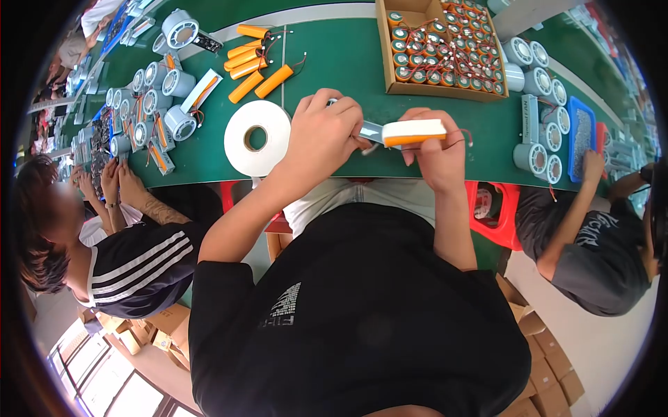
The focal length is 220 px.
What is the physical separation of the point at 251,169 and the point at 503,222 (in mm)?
881

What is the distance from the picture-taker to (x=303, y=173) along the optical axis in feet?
0.845

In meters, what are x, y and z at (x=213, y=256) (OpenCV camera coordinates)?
(-0.202, 0.072, 0.292)

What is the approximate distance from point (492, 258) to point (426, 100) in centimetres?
125.4

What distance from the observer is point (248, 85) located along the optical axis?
301 millimetres

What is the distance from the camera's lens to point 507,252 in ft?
3.629

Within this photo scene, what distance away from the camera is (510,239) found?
645mm

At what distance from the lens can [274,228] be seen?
97.4cm

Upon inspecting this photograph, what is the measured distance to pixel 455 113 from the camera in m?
0.302

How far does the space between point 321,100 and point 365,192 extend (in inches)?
10.12

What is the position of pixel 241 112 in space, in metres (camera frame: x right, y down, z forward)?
(-0.172, -0.171, 0.314)

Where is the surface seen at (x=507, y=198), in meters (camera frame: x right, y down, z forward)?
(0.654, -0.049, 0.658)

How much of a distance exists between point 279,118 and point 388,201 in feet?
0.943

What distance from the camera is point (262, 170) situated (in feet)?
1.118

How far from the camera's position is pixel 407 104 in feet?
1.017

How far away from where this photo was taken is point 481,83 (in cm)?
22.2

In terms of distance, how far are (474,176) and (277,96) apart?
385 mm
